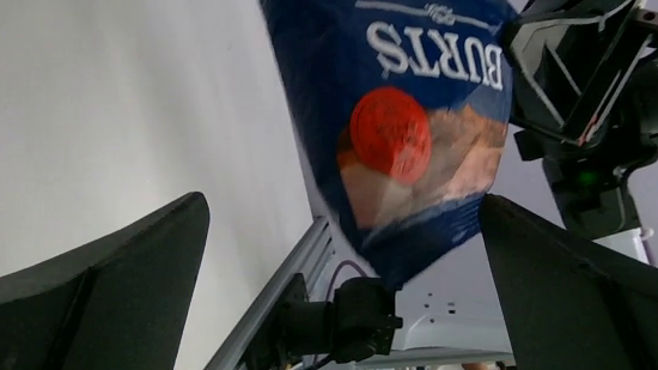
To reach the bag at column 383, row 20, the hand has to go right.
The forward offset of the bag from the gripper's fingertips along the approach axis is 2 inches.
